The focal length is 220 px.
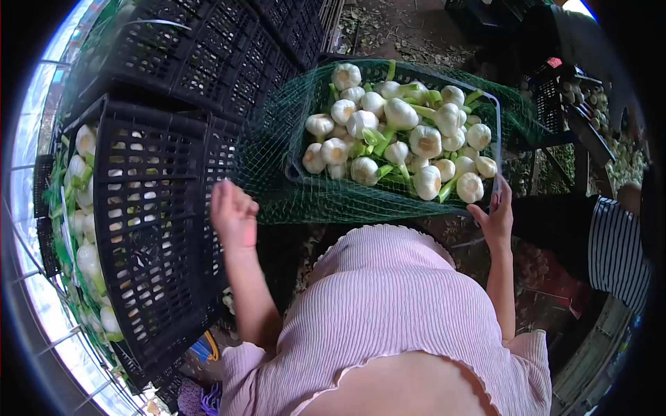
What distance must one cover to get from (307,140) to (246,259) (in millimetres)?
270

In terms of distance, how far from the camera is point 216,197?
0.285m

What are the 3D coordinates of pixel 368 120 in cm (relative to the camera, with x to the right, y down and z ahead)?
(7.0, -17.5, 36.2)

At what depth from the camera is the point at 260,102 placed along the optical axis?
0.788 meters

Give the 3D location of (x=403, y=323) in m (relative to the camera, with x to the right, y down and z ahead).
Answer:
(0.071, 0.104, 0.180)

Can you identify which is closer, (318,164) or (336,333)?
(336,333)

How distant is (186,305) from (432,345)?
0.449 meters

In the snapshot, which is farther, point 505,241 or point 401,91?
point 401,91

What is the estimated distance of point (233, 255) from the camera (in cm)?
28.9

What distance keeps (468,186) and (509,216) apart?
0.338 ft

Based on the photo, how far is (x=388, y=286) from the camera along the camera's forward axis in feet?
0.710

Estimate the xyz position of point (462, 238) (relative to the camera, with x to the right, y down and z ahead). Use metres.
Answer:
(0.912, 0.155, 1.269)

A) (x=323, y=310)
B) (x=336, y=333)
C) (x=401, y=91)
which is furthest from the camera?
(x=401, y=91)

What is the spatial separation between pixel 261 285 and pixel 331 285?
150 millimetres

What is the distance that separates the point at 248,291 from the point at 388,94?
45.7cm

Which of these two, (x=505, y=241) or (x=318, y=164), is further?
(x=318, y=164)

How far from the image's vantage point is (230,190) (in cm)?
29.6

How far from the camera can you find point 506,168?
1.097 metres

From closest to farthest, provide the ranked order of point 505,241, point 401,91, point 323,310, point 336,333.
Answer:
1. point 336,333
2. point 323,310
3. point 505,241
4. point 401,91

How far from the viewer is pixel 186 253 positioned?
0.348m

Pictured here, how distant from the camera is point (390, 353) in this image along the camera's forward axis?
159 millimetres

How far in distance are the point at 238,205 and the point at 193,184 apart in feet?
0.430

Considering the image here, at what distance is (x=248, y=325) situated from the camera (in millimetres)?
297
